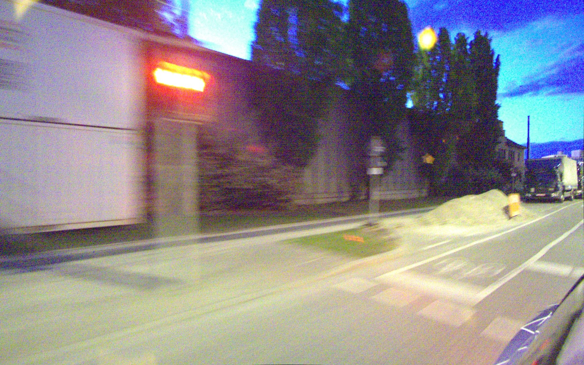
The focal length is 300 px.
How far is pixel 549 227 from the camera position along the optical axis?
10.3 metres

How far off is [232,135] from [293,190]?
3987mm

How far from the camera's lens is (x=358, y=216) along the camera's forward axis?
13025mm

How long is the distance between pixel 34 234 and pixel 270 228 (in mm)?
6022

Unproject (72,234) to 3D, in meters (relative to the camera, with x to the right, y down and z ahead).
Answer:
(-5.57, 1.39, 7.80)

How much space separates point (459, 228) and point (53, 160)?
40.2ft

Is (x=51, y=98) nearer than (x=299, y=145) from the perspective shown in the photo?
Yes

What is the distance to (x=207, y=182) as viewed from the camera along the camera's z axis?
41.8 feet

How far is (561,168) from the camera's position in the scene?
24.1m

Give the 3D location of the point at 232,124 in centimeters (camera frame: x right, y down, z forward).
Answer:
(-295, -277, 1591)

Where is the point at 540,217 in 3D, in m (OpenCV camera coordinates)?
(10.95, 1.62, 13.10)

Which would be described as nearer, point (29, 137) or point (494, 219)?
point (29, 137)

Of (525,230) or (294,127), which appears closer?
(525,230)

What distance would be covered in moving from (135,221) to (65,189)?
331 cm

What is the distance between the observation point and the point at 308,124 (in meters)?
15.6

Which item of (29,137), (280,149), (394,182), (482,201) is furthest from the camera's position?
(394,182)

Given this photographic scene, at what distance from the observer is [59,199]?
7.51 metres

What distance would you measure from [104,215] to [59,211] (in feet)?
3.22

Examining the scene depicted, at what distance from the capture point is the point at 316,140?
53.1 feet

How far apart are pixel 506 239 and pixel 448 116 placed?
2051cm

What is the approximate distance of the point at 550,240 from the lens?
774 centimetres

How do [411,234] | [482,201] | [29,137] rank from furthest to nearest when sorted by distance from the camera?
[482,201] → [411,234] → [29,137]

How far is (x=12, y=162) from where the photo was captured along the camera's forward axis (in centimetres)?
694
